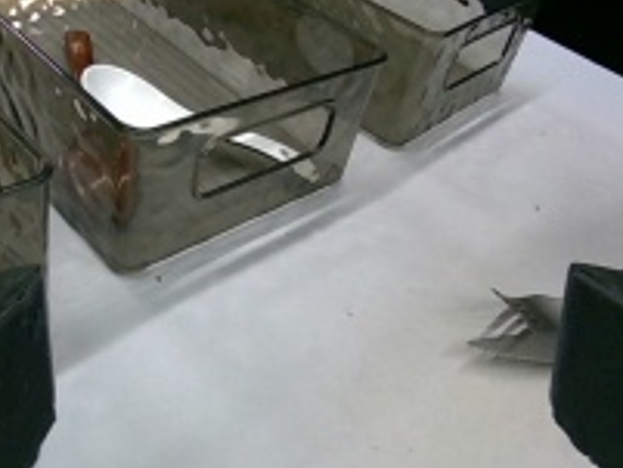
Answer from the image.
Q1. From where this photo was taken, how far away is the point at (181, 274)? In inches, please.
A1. 11.8

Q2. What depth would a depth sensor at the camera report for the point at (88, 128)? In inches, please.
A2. 10.1

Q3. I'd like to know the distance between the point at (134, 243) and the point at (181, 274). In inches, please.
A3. 1.1

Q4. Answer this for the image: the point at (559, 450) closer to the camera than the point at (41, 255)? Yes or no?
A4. no

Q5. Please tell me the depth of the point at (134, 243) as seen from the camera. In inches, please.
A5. 11.0

